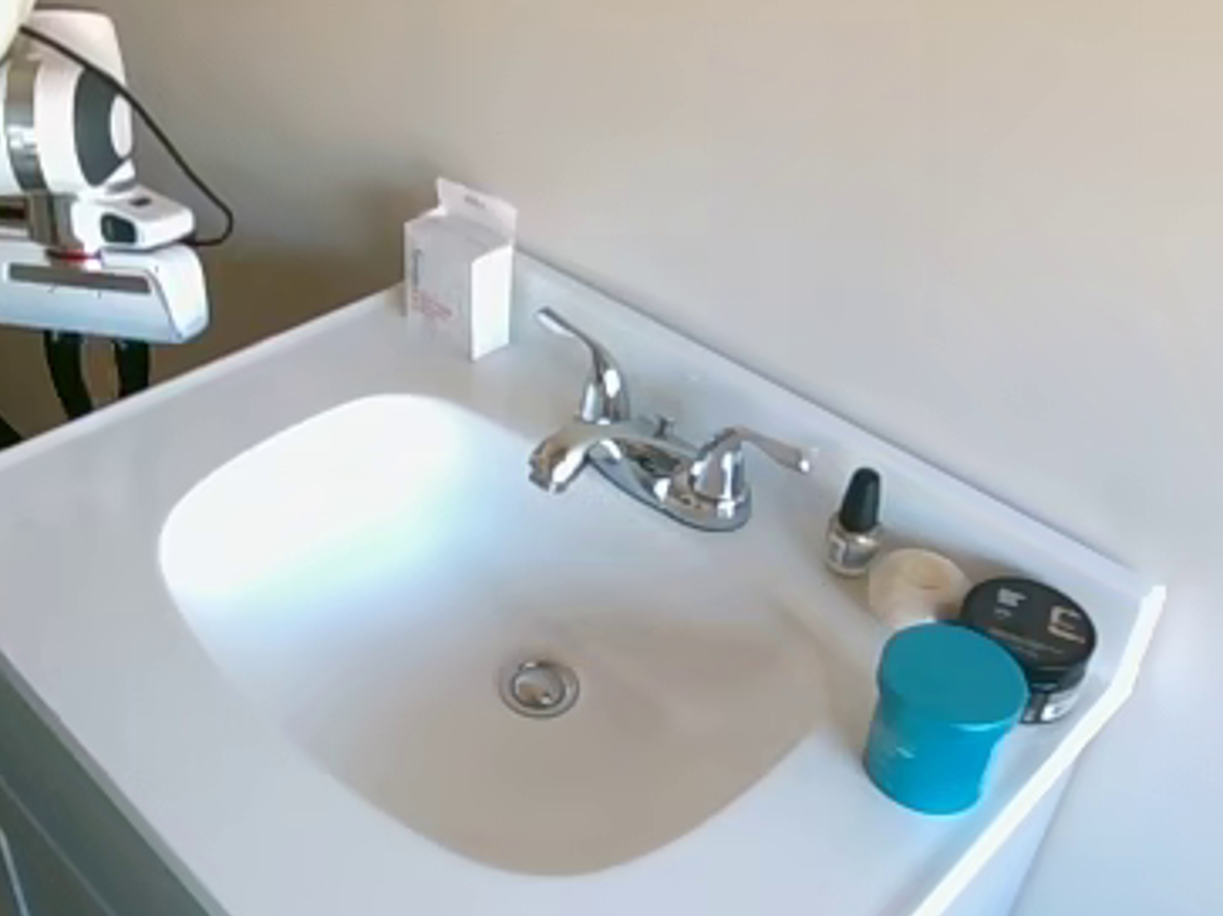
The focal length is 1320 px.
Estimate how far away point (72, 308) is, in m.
1.064
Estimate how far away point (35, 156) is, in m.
0.906
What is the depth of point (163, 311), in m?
1.030
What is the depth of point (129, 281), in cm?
103.7
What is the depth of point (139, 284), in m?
1.035
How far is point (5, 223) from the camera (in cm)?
108.2
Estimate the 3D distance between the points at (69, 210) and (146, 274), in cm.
7.4
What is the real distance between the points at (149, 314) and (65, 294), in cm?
8.1
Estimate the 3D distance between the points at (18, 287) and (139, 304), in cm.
11.9
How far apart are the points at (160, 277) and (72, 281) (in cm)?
9.3
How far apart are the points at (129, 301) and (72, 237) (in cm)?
6.5
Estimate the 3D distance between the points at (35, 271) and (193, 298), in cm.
14.1
